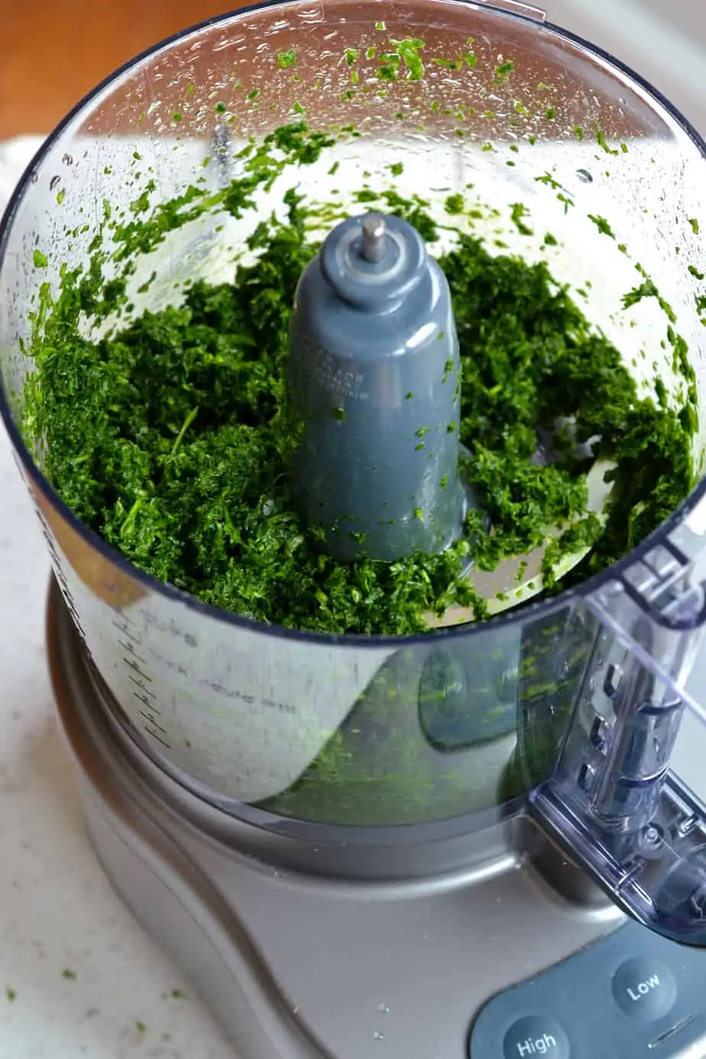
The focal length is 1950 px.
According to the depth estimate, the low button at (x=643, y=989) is 53.1cm from the camera.
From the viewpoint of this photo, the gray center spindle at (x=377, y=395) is 51.2cm away.
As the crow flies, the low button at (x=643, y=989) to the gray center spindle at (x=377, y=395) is 17.7cm.
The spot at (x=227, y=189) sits 60.9cm from the camera.
